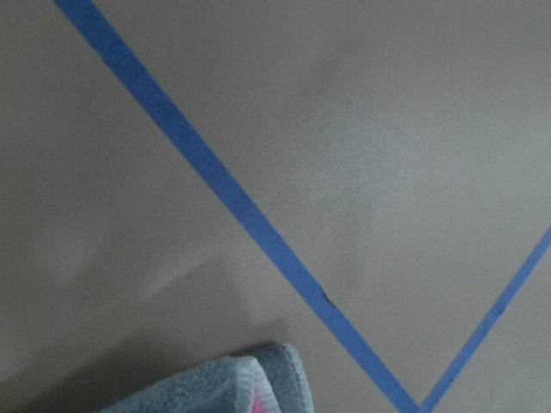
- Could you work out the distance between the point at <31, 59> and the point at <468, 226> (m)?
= 0.228
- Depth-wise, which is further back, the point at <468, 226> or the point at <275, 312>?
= point at <468, 226>
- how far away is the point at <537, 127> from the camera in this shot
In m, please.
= 0.251
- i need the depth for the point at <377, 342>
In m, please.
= 0.213
